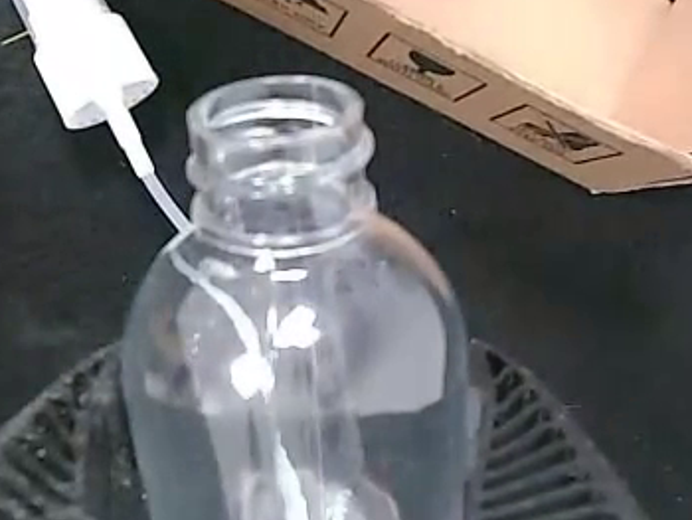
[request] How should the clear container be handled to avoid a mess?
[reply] Keep it upright and grip gently
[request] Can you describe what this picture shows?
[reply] A clear, open bottle with a threaded neck stands on a dark surface, with a white top and its thin tube to the left, a cardboard box behind, and black ribbed parts on either side.
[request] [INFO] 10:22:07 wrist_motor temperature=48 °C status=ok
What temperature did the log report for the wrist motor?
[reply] 48 °C
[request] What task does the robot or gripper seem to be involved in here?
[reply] It seems to be putting a spray or pump top onto a bottle or taking it off.
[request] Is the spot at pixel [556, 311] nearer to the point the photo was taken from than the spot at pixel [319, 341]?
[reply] no
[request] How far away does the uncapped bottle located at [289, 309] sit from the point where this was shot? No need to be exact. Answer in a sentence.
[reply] The camera sees the uncapped bottle located at [289, 309] at a depth of 109 millimetres.
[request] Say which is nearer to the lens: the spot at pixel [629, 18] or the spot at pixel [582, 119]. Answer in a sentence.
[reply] In the comparison between the spot at pixel [629, 18] and the spot at pixel [582, 119], the closer to the camera is the spot at pixel [582, 119].
